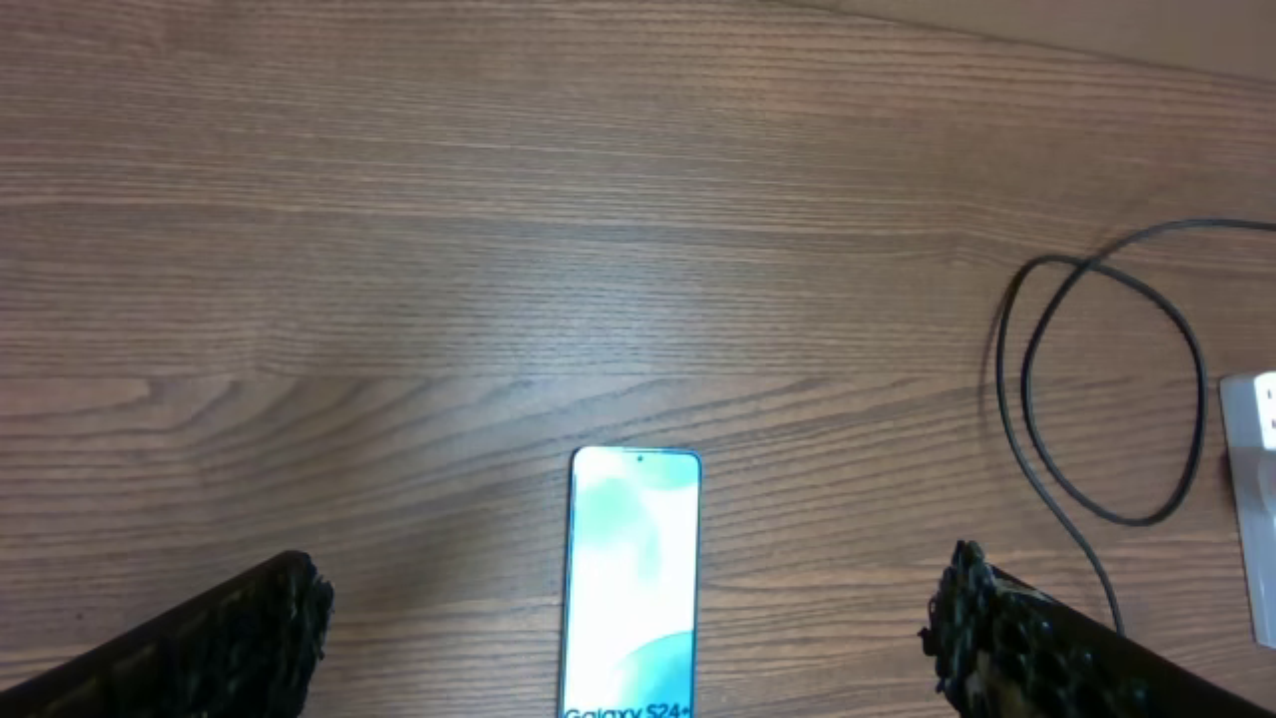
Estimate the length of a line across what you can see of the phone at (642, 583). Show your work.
True span ≈ 7.2 cm
Edges: (566, 581), (693, 585)
Apparent span = sqrt((693 - 566)^2 + (585 - 581)^2) = 127 px
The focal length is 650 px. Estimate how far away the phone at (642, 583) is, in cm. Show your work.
Depth = focal length * true span / apparent span = 650 * 7.2 / 127 = 36.9 cm
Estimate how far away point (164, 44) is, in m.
0.34
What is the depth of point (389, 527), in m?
0.34
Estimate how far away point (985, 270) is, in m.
0.46
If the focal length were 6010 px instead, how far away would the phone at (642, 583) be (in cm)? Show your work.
Depth = focal length * true span / apparent span = 6010 * 7.2 / 127 = 340.7 cm
